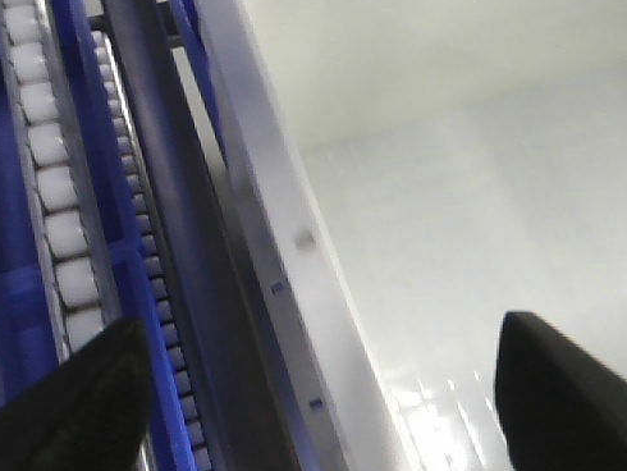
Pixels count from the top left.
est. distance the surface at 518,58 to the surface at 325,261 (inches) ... 11.5
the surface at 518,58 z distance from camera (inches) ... 16.7
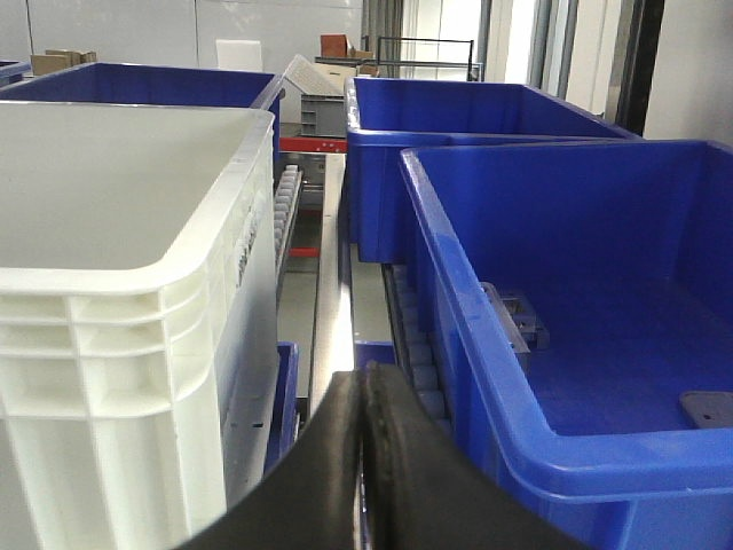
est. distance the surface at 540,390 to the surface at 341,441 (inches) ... 17.7
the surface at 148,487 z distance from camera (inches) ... 8.9
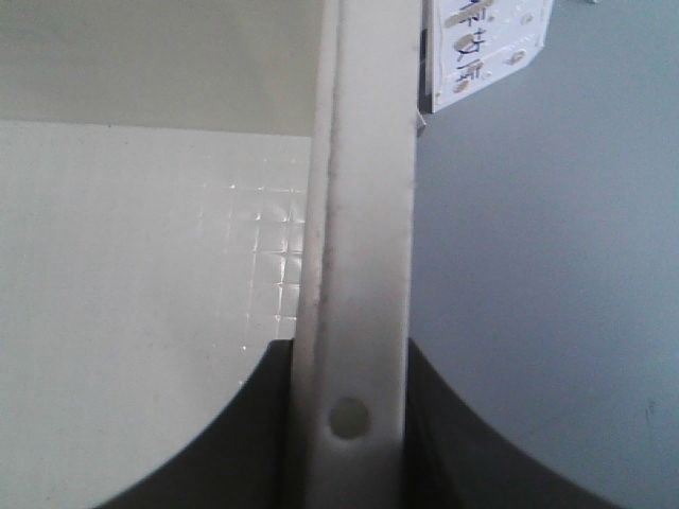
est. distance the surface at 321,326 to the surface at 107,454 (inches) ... 17.4
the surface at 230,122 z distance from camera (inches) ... 20.5
